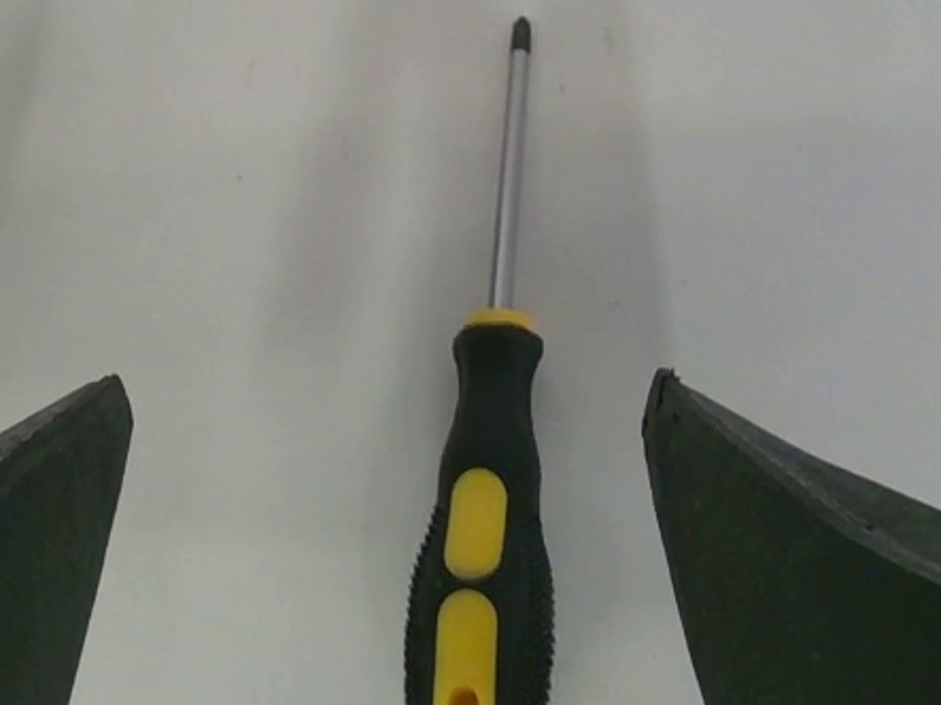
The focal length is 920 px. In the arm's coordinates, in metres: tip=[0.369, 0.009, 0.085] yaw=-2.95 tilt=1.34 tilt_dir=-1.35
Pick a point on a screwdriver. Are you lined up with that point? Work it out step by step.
Screwdriver: at (483, 591)
Spot straight below the gripper: (430, 505)
Offset right in the picture: about 0.013 m
Offset up in the picture: about -0.024 m
Picture right, in the arm's axes = (cos(yaw), sin(yaw)) = (cos(-2.95), sin(-2.95)) = (-0.982, -0.190)
Picture up, in the arm's axes = (-sin(yaw), cos(yaw)) = (0.190, -0.982)
Move = offset right * picture right + offset up * picture up = 0.013 * (-0.982, -0.190) + (-0.024) * (0.190, -0.982) = (-0.017, 0.021) m
New position = tip + move = (0.369, 0.009) + (-0.017, 0.021) = (0.352, 0.030) m
Length of the move = sqrt((-0.017)^2 + 0.021^2) = 0.027 m
Lined up (within 0.02 m)? 0.027 >= 0.02, so no
